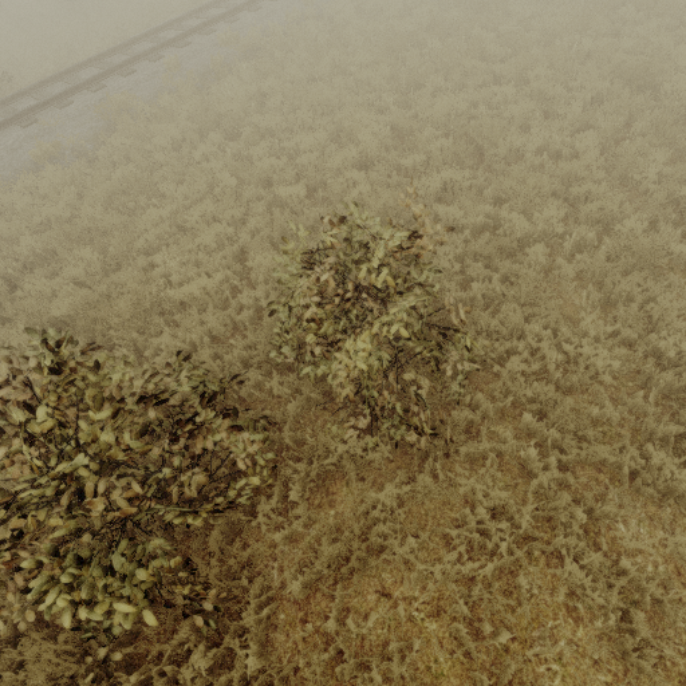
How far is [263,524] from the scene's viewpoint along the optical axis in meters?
4.61

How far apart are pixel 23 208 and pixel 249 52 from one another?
7.81 meters

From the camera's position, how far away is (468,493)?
4.37m

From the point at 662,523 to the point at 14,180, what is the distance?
1349 cm

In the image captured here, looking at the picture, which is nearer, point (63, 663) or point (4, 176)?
point (63, 663)

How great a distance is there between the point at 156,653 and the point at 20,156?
37.4ft

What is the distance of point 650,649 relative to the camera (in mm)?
3639

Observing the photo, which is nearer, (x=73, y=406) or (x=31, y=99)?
(x=73, y=406)

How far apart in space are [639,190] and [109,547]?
839 centimetres

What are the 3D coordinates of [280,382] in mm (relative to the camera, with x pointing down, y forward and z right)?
(512, 5818, -807)

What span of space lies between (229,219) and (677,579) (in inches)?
308

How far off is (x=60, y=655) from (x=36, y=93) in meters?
14.3

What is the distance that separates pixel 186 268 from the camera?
7.36m

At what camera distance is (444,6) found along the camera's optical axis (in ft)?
42.2

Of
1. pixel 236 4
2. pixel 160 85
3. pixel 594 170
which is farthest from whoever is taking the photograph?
pixel 236 4

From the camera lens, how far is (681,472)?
405 centimetres

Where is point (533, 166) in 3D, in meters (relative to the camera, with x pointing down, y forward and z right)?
(-3.22, 7.46, 3.50)

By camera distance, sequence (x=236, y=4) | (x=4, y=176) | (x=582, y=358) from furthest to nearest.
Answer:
(x=236, y=4)
(x=4, y=176)
(x=582, y=358)

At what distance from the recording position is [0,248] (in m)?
8.75

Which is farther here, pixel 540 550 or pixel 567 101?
pixel 567 101

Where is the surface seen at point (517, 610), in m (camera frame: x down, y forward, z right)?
(2.34, 3.79, 1.55)

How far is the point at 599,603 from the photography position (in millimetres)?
3595

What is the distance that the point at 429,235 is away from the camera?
14.0 feet
